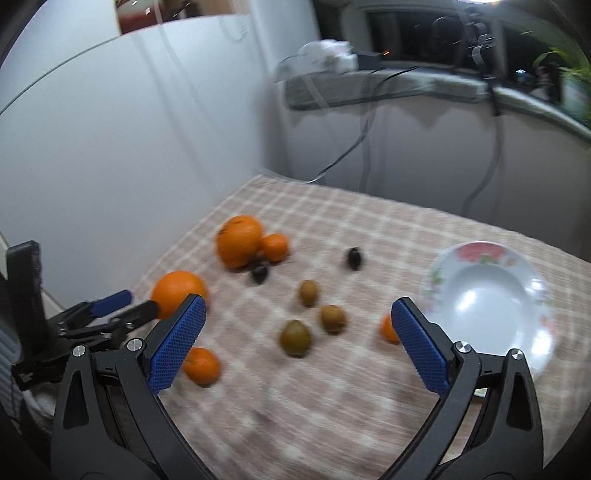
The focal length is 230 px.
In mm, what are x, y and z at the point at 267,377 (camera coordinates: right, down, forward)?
(-28, 138, 184)

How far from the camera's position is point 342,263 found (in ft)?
0.901

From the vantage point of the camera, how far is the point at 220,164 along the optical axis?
1.426 ft

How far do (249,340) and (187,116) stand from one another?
37.8 cm

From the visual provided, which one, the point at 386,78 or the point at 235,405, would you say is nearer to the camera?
the point at 235,405

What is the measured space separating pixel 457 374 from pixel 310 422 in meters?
0.156

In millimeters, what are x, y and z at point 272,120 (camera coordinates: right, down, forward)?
(-64, -284, 522)

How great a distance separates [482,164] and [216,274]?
51.7cm

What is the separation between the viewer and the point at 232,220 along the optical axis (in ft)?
0.957

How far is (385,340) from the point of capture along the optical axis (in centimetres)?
19.2

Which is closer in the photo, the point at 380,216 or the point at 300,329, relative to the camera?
the point at 300,329

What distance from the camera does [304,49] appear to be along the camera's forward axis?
1.307ft

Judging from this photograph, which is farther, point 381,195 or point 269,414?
point 381,195

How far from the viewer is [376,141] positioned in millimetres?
438

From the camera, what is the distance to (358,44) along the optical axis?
2.622ft

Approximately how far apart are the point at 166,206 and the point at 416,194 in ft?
1.699

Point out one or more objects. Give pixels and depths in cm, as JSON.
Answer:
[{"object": "plate", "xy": [488, 292], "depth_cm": 18.2}]

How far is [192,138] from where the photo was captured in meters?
0.362
